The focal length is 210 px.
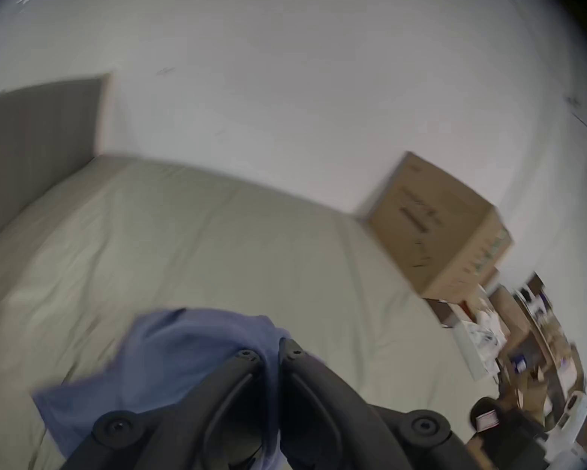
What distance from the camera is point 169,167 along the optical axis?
0.783 meters

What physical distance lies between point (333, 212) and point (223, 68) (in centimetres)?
87.4

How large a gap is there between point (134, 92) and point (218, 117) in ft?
1.300

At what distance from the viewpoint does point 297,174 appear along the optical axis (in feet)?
3.286

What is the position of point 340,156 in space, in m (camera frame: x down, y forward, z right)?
(-0.382, 0.993, 0.234)

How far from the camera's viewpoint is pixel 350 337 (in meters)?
0.471

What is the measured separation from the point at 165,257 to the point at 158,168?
0.535 meters

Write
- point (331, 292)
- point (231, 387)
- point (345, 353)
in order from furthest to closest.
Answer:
1. point (331, 292)
2. point (345, 353)
3. point (231, 387)

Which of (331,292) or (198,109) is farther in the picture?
(198,109)

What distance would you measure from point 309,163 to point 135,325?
0.930 m

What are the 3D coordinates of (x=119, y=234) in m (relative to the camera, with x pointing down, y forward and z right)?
(-0.010, 0.397, -0.413)

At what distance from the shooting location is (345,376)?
14.62 inches

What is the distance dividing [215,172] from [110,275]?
2.290 ft

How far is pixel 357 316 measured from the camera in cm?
54.3

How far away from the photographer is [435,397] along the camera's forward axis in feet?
1.296

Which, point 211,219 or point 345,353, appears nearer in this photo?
point 345,353

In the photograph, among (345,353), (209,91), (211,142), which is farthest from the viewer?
(211,142)

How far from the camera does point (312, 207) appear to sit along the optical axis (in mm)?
1058

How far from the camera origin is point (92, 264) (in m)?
0.302

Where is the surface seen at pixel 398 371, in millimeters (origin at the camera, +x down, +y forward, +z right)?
(339, 436, 280)

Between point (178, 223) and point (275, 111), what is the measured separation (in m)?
0.614

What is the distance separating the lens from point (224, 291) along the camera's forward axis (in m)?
0.423

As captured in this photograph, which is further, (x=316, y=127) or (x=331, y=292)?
(x=316, y=127)
